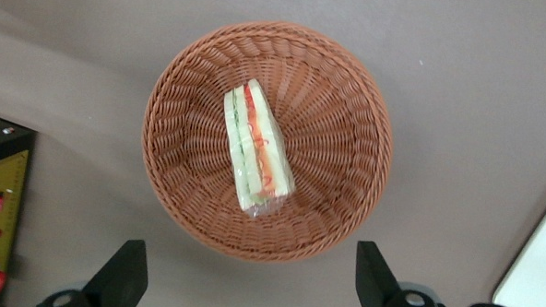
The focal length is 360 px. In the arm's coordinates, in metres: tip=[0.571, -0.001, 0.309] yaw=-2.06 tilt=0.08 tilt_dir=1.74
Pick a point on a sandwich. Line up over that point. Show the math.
Sandwich: at (257, 147)
Going straight down, the gripper lands at: (284, 123)
Offset right in the picture ≈ -0.025 m
Offset up in the picture ≈ -0.010 m
Picture right, in the arm's axes = (cos(yaw), sin(yaw)) = (cos(-2.06), sin(-2.06)) = (-0.470, -0.883)
Picture up, in the arm's axes = (-sin(yaw), cos(yaw)) = (0.883, -0.470)
Move = offset right * picture right + offset up * picture up = -0.025 * (-0.470, -0.883) + (-0.010) * (0.883, -0.470) = (0.003, 0.027) m
Target = tip + move = (0.571, -0.001) + (0.003, 0.027) = (0.574, 0.026) m
Length of the move = sqrt(0.003^2 + 0.027^2) = 0.027 m
Lined up before the move (within 0.02 m)? 0.027 >= 0.02, so no
